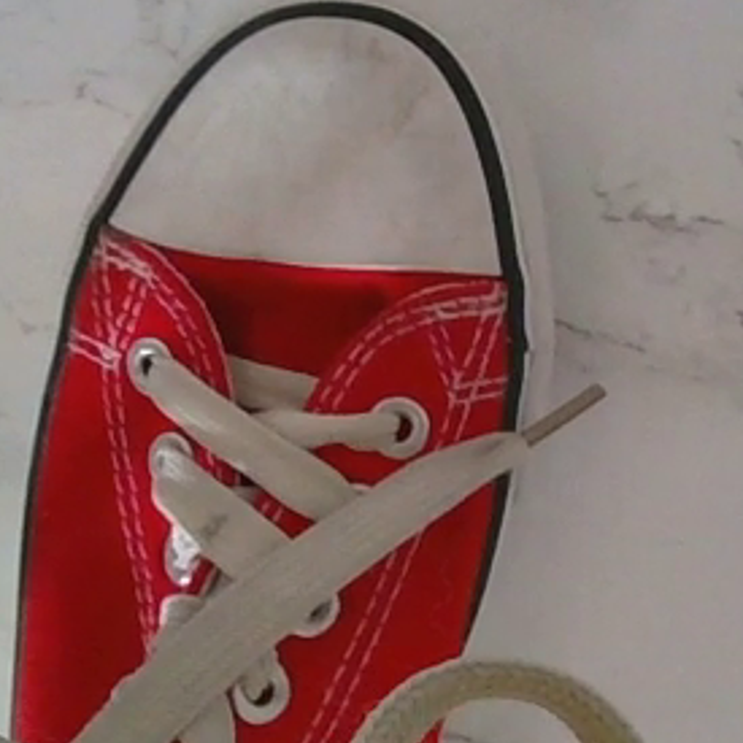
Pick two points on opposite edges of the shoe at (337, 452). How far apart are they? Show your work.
True span ≈ 8.3 cm
Edge pixels: (46, 390), (505, 488)
Span in the image = √((505 - 46)² + (488 - 390)²) = 469 px
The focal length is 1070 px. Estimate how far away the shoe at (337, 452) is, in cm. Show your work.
Distance = focal length × true span / span in the image = 1070 × 8.3 / 469 = 18.9 cm
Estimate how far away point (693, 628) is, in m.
0.199
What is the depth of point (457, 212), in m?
0.168
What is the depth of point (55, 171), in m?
0.223
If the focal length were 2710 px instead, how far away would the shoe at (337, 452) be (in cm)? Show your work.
Distance = focal length × true span / span in the image = 2710 × 8.3 / 469 = 48.0 cm
